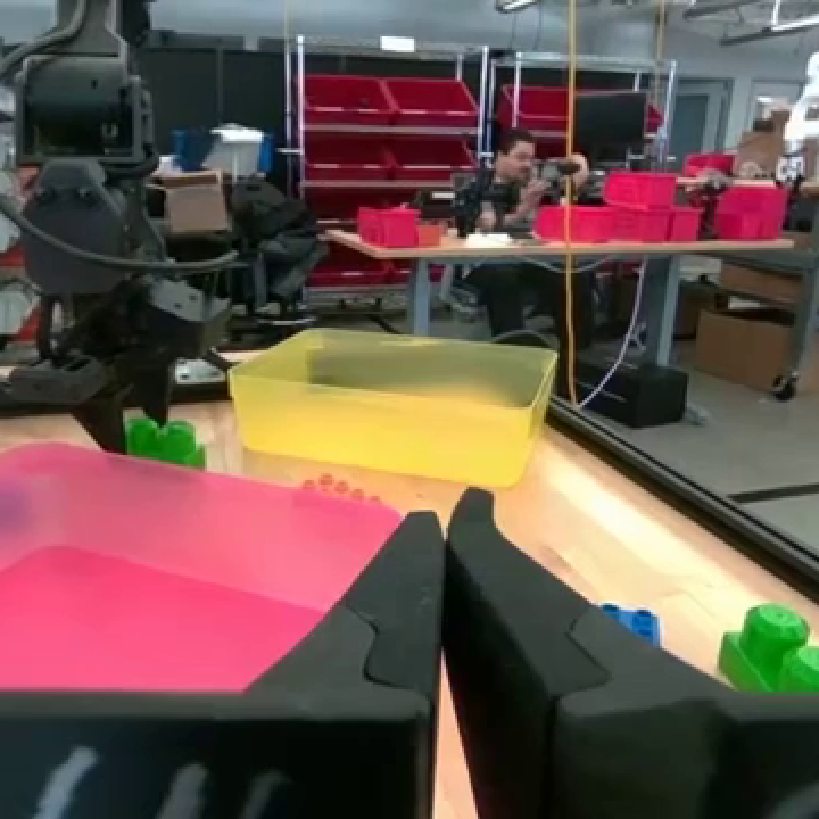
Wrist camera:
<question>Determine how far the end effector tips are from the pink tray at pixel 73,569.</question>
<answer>38.8 cm</answer>
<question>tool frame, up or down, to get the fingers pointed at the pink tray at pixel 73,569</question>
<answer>down</answer>
